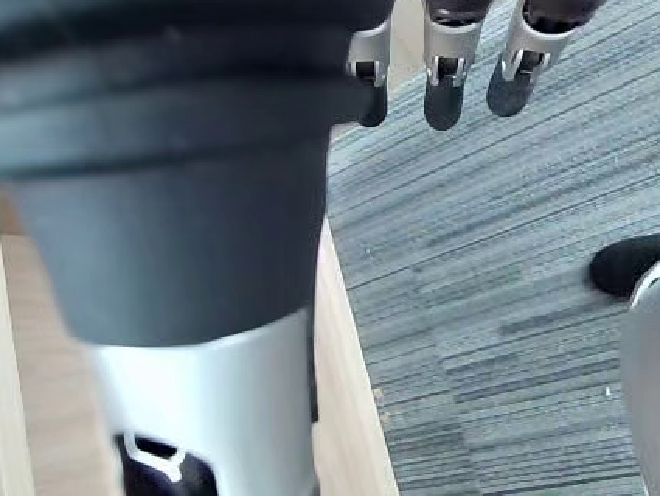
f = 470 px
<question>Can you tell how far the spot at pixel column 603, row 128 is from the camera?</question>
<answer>The camera is 535 mm from the spot at pixel column 603, row 128.</answer>
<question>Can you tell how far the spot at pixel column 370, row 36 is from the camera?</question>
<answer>The camera is 133 mm from the spot at pixel column 370, row 36.</answer>
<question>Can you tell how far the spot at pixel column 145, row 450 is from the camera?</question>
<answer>The camera is 65 mm from the spot at pixel column 145, row 450.</answer>
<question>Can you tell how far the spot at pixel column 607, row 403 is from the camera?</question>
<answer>The camera is 521 mm from the spot at pixel column 607, row 403.</answer>
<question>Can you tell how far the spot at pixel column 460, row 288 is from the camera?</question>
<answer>The camera is 625 mm from the spot at pixel column 460, row 288.</answer>
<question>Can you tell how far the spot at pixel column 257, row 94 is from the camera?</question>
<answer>The camera is 54 mm from the spot at pixel column 257, row 94.</answer>
